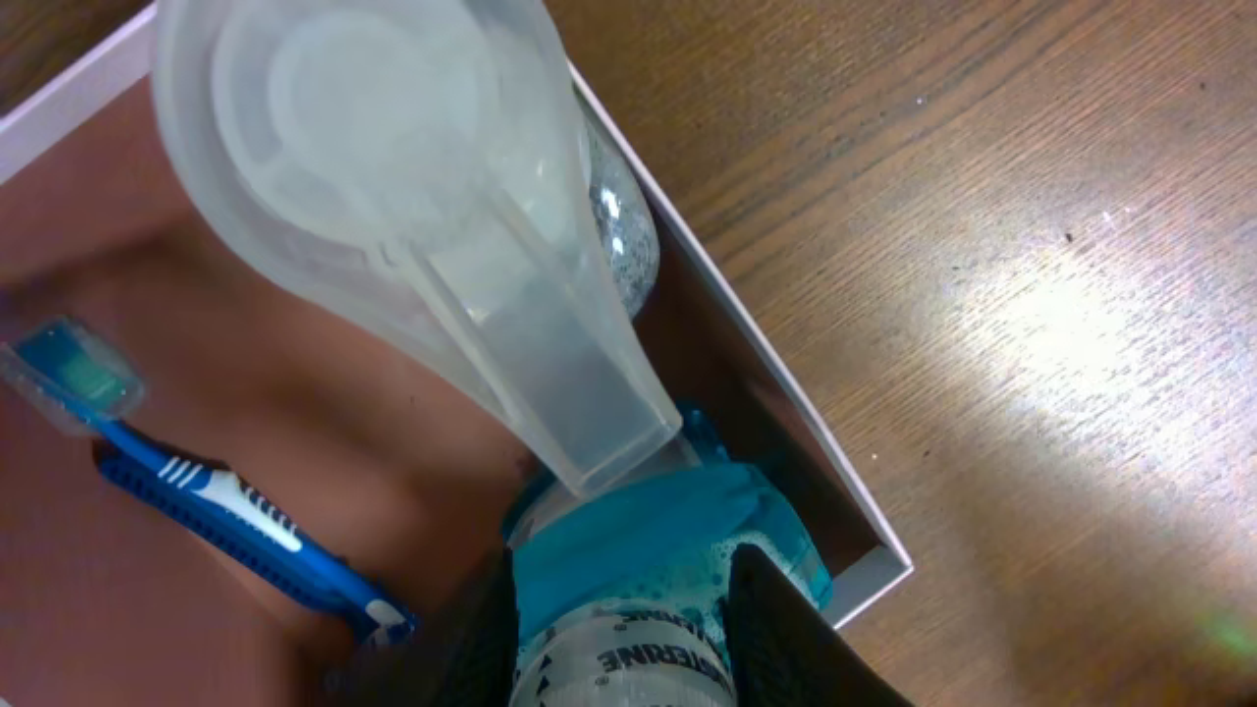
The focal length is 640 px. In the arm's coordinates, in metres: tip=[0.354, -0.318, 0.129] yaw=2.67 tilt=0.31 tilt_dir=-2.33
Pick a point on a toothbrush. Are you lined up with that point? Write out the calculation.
Toothbrush: pixel (63, 370)
Going straight down, the gripper lands at: (623, 579)
Error right in the picture ≈ -0.167 m
Error up in the picture ≈ 0.010 m
Picture right, in the arm's axes = (cos(yaw), sin(yaw)) = (cos(2.67), sin(2.67)) = (-0.891, 0.454)
Picture up, in the arm's axes = (-sin(yaw), cos(yaw)) = (-0.454, -0.891)
Move = error right · picture right + error up · picture up = -0.167 · (-0.891, 0.454) + 0.010 · (-0.454, -0.891) = (0.144, -0.085) m
Goal = tip + move = (0.354, -0.318) + (0.144, -0.085) = (0.498, -0.403) m
Length of the move = √(0.144² + (-0.085)²) = 0.167 m
Lined up (within 0.02 m)? 0.167 ≥ 0.02, so no
